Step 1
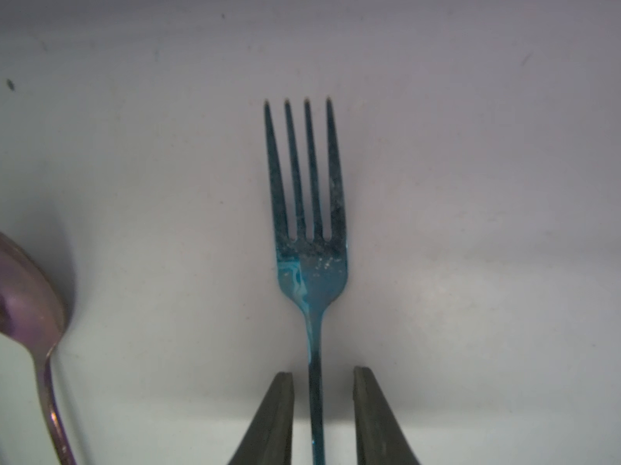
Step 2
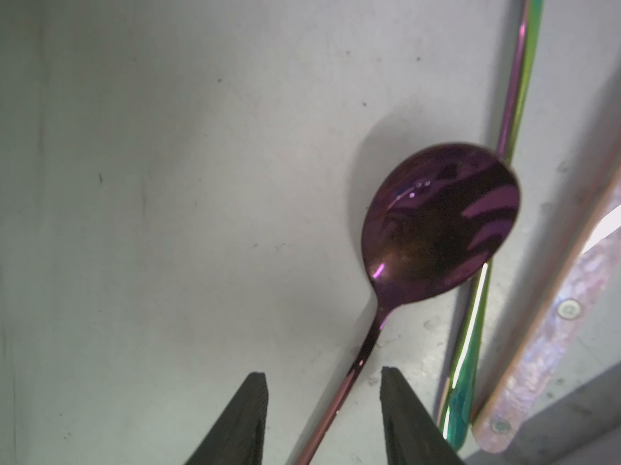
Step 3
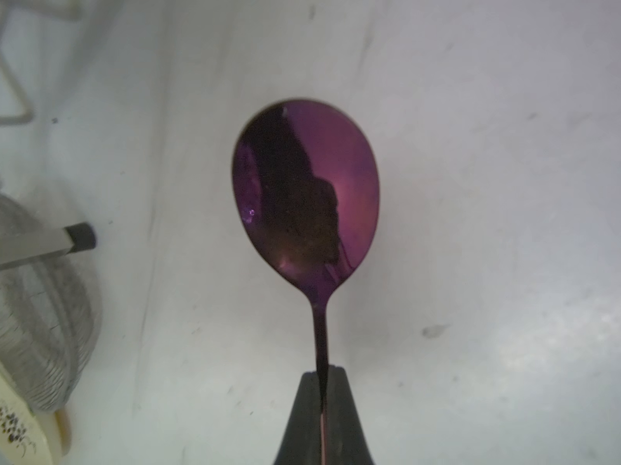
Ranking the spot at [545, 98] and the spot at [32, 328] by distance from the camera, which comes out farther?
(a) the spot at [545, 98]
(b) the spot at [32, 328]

b

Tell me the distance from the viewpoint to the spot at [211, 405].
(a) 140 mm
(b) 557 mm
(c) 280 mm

a

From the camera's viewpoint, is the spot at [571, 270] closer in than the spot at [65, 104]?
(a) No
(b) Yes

b

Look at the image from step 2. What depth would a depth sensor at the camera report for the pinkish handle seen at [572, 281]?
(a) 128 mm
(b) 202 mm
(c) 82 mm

c

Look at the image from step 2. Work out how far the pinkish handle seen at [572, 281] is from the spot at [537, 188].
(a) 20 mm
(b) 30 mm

b

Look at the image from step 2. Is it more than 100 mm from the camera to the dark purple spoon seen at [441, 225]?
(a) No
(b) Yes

a

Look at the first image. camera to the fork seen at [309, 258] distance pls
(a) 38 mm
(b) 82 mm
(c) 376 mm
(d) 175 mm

b

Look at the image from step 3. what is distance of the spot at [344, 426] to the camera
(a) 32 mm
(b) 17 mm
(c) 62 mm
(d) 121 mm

c

